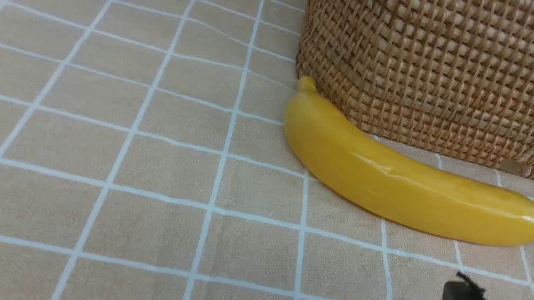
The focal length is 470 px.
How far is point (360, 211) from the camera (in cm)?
27.9
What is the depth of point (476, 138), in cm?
31.1
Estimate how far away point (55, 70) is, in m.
0.273
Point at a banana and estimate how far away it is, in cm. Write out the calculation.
Position in the image: (408, 184)
Edge pixels: (285, 114), (521, 245)
Apparent span = sqrt((521 - 285)^2 + (245 - 114)^2) = 270 px
Real span: about 16.0 cm
Distance = focal length * real span / apparent span = 470 * 16.0 / 270 = 27.9 cm
